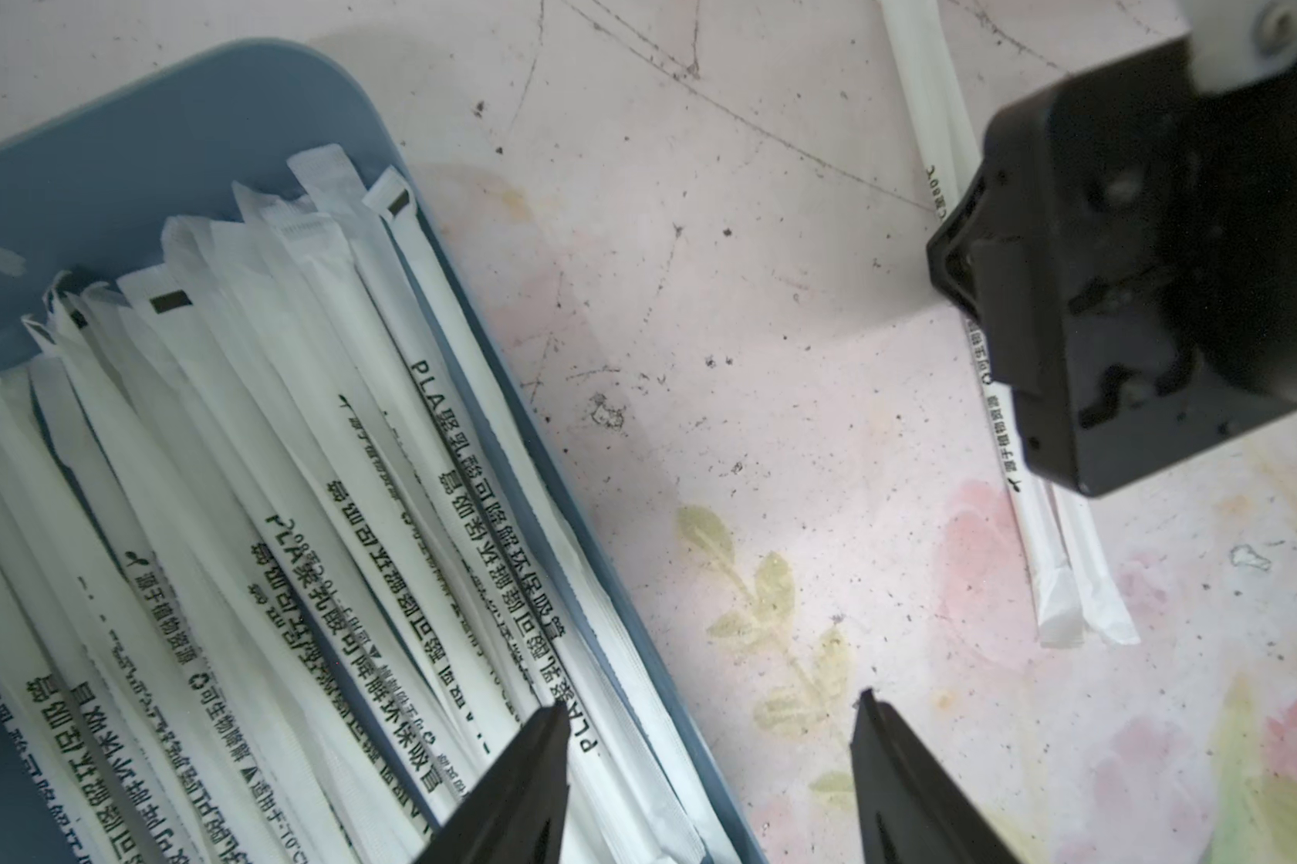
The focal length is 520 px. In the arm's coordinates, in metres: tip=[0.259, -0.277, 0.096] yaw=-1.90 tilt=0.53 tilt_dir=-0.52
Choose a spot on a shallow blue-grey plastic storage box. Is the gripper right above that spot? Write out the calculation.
Shallow blue-grey plastic storage box: at (224, 95)
Going straight down, the gripper lands at: (689, 618)
Error right in the picture ≈ -0.119 m
Error up in the picture ≈ 0.134 m
Picture right, in the arm's axes = (cos(yaw), sin(yaw)) = (cos(-1.90), sin(-1.90)) = (-0.323, -0.946)
Picture up, in the arm's axes = (-sin(yaw), cos(yaw)) = (0.946, -0.323)
Move = error right × picture right + error up × picture up = -0.119 × (-0.323, -0.946) + 0.134 × (0.946, -0.323) = (0.165, 0.069) m
New position = tip + move = (0.259, -0.277) + (0.165, 0.069) = (0.424, -0.208) m
Length of the move = √(0.165² + 0.069²) = 0.179 m
Lined up (within 0.02 m)? 0.179 ≥ 0.02, so no
